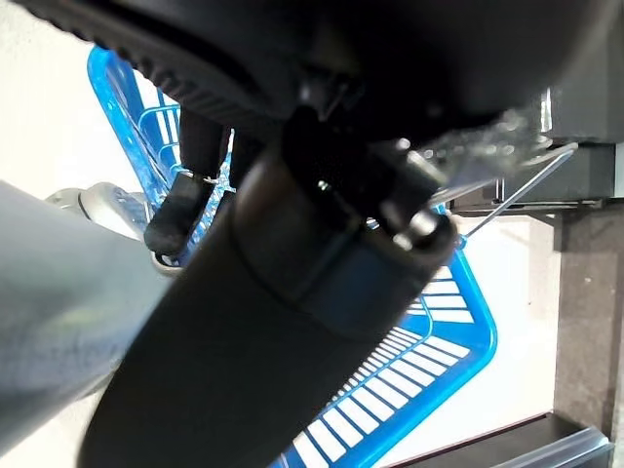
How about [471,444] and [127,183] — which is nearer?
[127,183]

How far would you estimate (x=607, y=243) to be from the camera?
2.105 ft

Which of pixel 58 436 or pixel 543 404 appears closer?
pixel 58 436

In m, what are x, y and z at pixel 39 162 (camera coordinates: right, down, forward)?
(-0.396, -0.126, 0.421)

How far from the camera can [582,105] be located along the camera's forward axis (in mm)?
480

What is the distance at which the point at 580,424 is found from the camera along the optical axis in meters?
0.714

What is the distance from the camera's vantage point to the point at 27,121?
1.352ft

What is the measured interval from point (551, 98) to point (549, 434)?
75.5cm

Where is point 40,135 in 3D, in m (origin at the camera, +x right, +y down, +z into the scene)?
(-0.393, -0.165, 0.418)

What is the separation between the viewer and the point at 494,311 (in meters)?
0.691

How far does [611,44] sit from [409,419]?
72.0 cm

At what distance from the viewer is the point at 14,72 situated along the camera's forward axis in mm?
402

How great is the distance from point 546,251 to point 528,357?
271 mm

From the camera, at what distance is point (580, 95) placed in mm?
477

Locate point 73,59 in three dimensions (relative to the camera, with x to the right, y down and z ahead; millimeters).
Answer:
(-348, -275, 420)

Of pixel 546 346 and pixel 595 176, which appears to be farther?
pixel 546 346

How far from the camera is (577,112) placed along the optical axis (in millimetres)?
477

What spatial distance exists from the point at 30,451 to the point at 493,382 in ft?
2.992

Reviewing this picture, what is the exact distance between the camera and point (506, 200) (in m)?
0.475

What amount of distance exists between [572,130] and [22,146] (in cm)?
84.5

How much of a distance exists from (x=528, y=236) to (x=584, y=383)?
0.389m
